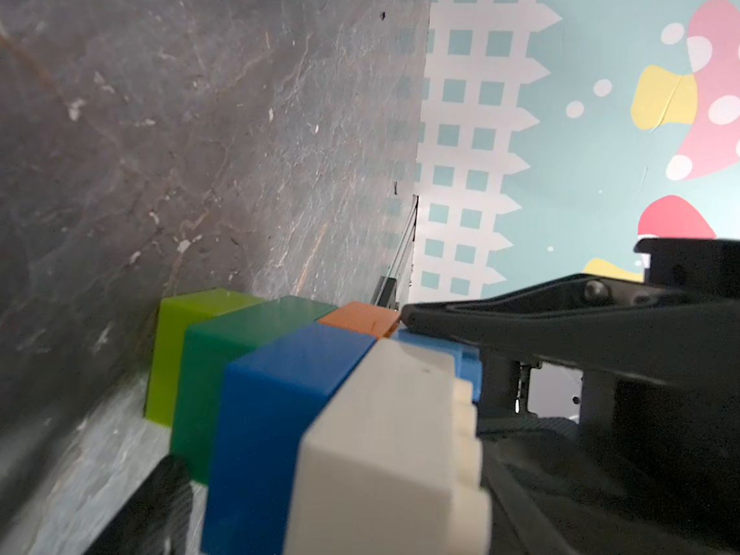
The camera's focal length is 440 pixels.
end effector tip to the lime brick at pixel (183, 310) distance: 2 inches
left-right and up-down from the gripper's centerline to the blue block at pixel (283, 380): Left 0 inches, up 1 inch
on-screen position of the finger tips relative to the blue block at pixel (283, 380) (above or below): Below
